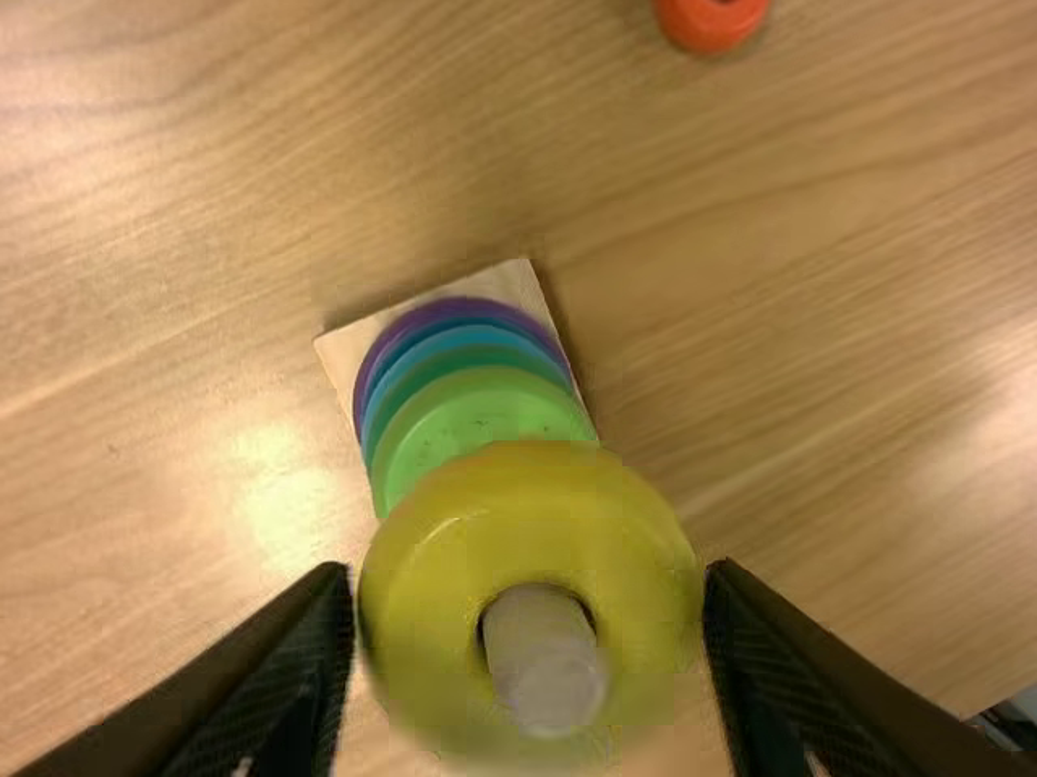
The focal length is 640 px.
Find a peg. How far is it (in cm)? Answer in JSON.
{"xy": [543, 656], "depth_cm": 6.9}
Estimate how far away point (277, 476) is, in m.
0.250
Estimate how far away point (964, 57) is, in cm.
26.3
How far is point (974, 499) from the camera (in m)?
0.309
